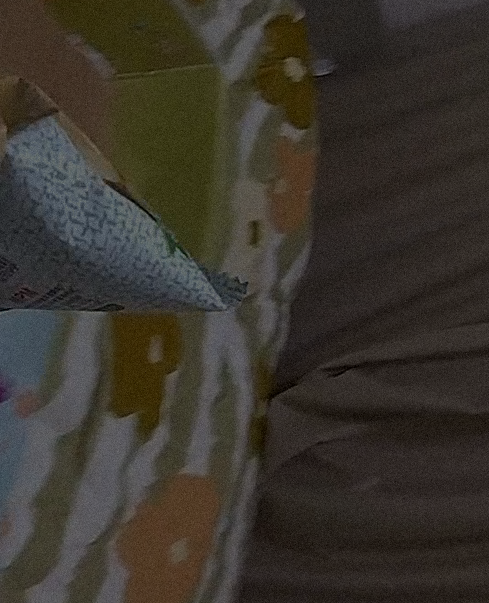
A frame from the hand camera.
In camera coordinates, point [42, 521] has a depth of 69.4 cm.
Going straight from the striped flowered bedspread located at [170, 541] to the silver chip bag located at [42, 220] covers 93.8 cm.
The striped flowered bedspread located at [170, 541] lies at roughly 93.4 cm from the camera.
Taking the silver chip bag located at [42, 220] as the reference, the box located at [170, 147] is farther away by 42.8 cm.
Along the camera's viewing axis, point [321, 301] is 161.3 cm out.
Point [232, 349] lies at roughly 119.8 cm from the camera.
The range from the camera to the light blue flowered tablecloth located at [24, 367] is 44.7 cm.
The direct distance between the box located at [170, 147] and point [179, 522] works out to 69.7 cm.
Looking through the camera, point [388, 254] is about 159.7 cm away.
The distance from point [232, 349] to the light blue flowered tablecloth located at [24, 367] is 76.9 cm.
